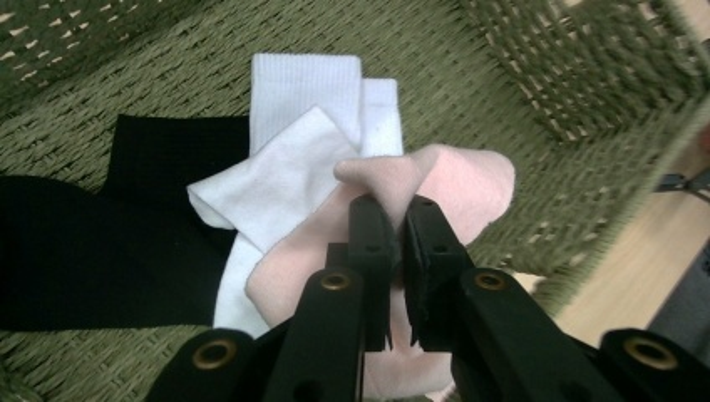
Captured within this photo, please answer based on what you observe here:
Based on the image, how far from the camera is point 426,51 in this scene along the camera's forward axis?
278 mm

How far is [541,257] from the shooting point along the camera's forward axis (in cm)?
18.3

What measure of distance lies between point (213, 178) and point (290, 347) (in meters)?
0.162

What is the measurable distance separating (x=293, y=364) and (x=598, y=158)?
0.252 meters

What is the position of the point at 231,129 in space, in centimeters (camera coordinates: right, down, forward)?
(-7.6, -4.4, 22.5)

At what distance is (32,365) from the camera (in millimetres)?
189

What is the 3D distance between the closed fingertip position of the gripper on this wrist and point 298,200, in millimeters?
103

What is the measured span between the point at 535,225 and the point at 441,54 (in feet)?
0.488

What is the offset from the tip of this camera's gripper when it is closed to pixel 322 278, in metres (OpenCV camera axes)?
(-0.016, 0.008, -0.042)

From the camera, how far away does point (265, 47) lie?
0.243 meters

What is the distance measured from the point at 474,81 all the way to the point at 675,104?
0.126 meters

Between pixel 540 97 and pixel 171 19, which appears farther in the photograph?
pixel 540 97

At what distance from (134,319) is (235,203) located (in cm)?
8.6

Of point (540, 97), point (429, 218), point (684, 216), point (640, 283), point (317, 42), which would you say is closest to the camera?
point (429, 218)

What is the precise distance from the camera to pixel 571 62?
251 mm

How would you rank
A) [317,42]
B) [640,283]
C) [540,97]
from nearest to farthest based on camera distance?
1. [317,42]
2. [540,97]
3. [640,283]

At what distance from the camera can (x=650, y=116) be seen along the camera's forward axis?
0.227m

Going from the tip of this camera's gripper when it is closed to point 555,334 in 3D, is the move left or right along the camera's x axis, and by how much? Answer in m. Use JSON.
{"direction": "right", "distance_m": 0.021}

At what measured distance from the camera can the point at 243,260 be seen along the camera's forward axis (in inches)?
7.86

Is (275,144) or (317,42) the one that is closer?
(275,144)

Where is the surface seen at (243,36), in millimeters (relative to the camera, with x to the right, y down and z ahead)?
(-74, -109, 238)

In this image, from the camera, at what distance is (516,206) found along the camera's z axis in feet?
0.860

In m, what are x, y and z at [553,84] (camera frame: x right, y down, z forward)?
(0.150, -0.088, 0.273)

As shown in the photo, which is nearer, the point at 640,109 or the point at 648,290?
the point at 640,109

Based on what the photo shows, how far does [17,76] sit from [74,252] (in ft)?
0.330

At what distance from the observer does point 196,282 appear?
0.197 m

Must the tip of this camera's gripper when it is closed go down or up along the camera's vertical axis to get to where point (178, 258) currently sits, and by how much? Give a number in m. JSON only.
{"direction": "down", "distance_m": 0.023}
